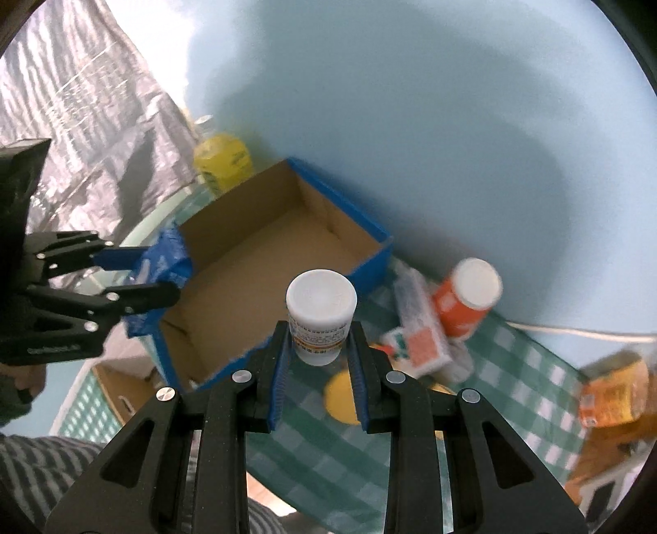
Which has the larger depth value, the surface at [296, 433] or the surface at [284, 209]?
Seen from the camera, of the surface at [296, 433] and the surface at [284, 209] the further one is the surface at [284, 209].

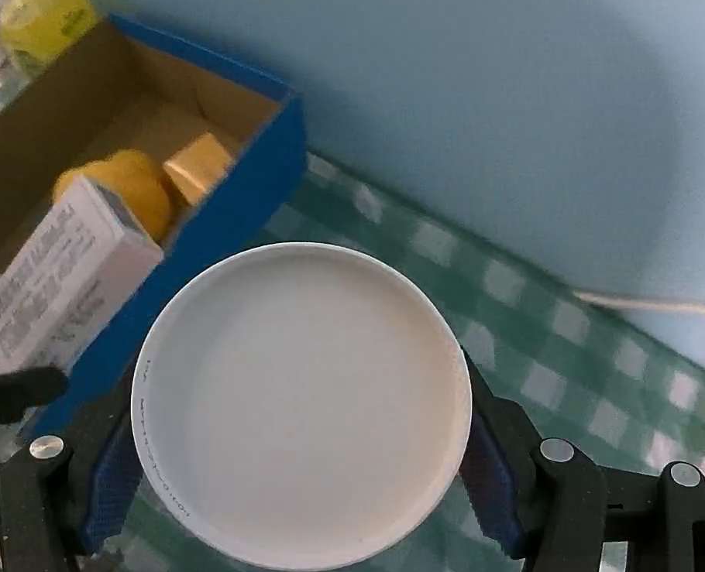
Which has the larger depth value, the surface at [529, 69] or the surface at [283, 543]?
Seen from the camera, of the surface at [529, 69] and the surface at [283, 543] the further one is the surface at [529, 69].

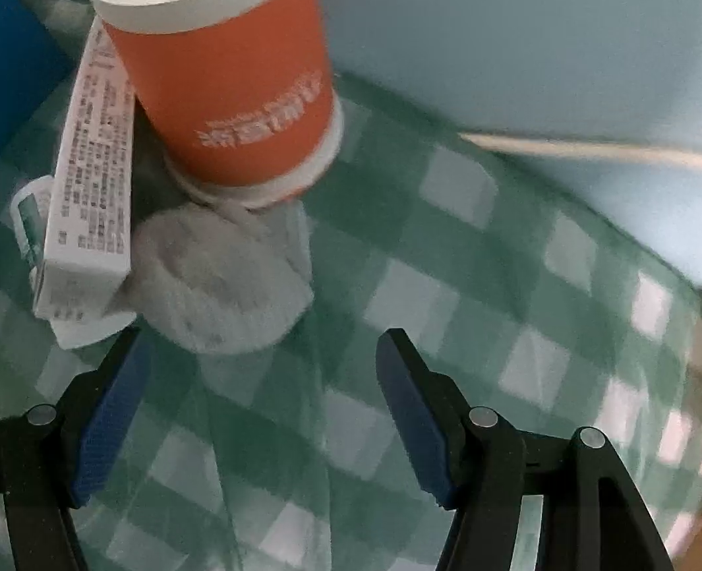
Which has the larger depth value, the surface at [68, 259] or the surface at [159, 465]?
Seen from the camera, of the surface at [68, 259] and the surface at [159, 465] the further one is the surface at [159, 465].

